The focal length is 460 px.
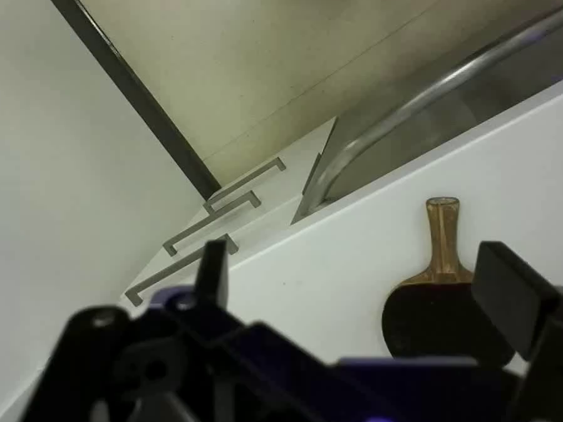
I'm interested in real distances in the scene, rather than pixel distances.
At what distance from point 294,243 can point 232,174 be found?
0.967 metres

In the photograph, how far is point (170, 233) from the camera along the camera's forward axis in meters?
1.253

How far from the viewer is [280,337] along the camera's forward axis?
3.72 inches

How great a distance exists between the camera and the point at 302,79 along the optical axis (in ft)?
4.325

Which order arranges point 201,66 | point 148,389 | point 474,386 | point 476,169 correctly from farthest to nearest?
point 201,66 > point 476,169 > point 148,389 > point 474,386

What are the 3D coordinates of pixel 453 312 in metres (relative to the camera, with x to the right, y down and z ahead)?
(0.200, 0.119, 0.547)

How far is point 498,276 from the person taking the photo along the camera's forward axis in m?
0.147

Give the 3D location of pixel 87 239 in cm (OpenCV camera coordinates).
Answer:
(-41.6, 6.1, 96.9)

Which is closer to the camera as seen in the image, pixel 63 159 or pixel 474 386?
pixel 474 386

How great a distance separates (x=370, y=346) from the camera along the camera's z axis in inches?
23.57

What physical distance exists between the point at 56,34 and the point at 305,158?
762mm

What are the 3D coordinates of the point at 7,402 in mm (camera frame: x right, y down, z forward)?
(-417, 292, 687)

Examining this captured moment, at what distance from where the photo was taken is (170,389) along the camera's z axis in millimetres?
114

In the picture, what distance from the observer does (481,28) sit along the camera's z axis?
1.185m

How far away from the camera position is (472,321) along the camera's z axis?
1.800ft

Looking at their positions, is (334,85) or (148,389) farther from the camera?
(334,85)

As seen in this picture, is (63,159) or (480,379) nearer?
(480,379)

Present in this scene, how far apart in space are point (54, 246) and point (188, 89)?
2.281ft

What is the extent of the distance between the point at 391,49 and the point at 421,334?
89.8cm

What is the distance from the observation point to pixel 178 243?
101.5 centimetres

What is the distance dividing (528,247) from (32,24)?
47.21 inches

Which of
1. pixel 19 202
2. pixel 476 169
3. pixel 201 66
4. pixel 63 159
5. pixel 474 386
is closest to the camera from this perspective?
pixel 474 386

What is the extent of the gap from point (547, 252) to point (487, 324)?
10.7cm
